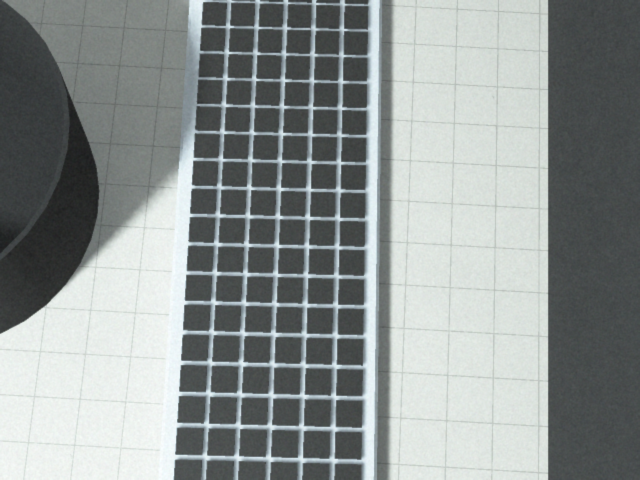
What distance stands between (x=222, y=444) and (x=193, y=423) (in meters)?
0.022

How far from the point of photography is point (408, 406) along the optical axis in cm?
73.2

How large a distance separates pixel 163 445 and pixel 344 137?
22.6cm

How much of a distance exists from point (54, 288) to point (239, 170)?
0.452 ft

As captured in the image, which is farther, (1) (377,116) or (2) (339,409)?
(1) (377,116)

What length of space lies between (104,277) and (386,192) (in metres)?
0.190

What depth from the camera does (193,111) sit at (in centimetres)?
77.5

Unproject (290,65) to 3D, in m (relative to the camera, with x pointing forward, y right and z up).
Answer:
(0.782, -0.019, 0.115)

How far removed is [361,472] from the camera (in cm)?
70.6

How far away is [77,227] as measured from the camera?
722 millimetres

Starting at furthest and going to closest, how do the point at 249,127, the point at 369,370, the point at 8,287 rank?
1. the point at 249,127
2. the point at 369,370
3. the point at 8,287

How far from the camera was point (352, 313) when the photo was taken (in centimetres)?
73.2

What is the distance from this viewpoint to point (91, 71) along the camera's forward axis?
0.798 m

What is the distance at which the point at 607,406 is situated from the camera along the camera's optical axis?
58.0 cm

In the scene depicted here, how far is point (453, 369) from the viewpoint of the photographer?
739mm

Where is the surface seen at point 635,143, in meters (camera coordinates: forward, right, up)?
(0.555, 0.148, 0.045)

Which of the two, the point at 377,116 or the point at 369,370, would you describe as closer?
the point at 369,370

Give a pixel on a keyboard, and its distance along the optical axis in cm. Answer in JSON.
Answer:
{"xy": [276, 245], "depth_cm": 74.8}
